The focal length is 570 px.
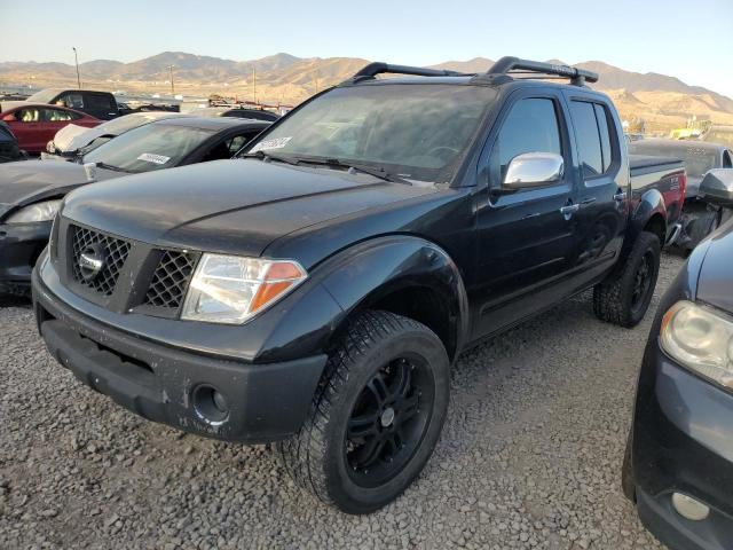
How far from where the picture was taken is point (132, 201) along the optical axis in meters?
2.33

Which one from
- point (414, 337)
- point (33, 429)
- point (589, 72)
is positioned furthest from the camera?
point (589, 72)

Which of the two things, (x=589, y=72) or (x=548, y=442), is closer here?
(x=548, y=442)

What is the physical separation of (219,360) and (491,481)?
1.44 m

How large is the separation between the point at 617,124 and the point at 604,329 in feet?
5.24

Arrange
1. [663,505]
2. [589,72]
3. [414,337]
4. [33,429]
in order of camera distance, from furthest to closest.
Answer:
[589,72] → [33,429] → [414,337] → [663,505]

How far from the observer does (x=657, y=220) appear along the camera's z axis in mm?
4703

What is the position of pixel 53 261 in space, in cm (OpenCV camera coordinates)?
(-138, -6, 253)

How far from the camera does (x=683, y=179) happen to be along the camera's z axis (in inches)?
207

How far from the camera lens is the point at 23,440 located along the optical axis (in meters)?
2.61

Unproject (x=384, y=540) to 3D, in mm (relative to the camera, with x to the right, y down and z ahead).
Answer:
(68, 1021, 2209)

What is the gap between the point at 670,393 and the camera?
1794 millimetres

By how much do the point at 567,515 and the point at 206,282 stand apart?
1.75m

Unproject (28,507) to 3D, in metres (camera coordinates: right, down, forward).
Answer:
(-1.30, 0.89, 2.21)

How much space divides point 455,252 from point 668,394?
107 cm

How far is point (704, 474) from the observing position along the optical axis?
1674mm

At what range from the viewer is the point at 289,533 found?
220cm

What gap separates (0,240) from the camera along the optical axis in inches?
151

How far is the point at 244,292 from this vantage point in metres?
1.89

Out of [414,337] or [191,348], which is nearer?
[191,348]

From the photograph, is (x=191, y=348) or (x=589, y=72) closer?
(x=191, y=348)

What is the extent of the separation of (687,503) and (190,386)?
159 cm

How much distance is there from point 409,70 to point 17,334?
3.06 metres
